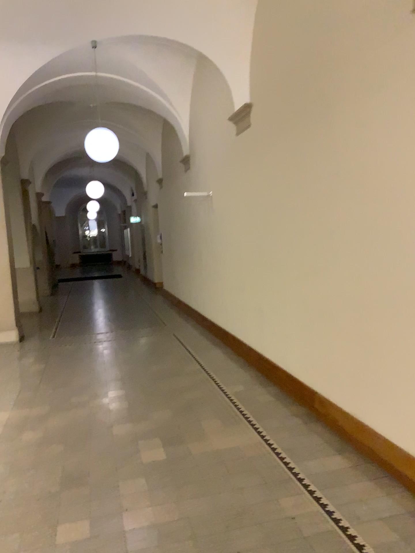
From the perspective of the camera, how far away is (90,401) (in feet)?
16.1

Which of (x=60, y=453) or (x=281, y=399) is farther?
(x=281, y=399)

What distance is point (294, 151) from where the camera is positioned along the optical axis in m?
4.40

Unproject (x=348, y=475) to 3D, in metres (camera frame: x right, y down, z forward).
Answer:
(1.00, 1.44, 3.23)

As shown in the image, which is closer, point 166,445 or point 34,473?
point 34,473

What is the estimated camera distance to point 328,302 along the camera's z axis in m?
4.00

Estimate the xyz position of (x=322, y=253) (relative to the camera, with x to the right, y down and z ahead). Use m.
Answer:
(1.02, -0.16, 4.05)

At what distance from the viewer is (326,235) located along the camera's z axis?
13.0 feet

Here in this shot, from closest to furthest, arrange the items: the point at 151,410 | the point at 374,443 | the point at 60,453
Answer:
the point at 374,443
the point at 60,453
the point at 151,410

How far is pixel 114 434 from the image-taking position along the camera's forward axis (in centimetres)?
411

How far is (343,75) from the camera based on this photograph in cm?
351

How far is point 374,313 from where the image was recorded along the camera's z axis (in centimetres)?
337

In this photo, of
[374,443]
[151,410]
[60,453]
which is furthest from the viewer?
[151,410]

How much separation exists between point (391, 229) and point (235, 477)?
6.79 feet

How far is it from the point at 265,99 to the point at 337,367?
2.85 m

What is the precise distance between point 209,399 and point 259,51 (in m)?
3.78

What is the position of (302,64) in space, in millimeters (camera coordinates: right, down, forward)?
(868, -1859, 4141)

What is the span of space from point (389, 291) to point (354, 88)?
151cm

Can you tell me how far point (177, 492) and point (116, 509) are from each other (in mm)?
421

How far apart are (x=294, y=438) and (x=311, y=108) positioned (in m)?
2.86

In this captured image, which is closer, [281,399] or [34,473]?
[34,473]

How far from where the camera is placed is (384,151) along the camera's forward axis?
10.2 ft

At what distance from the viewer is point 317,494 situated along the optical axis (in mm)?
3008
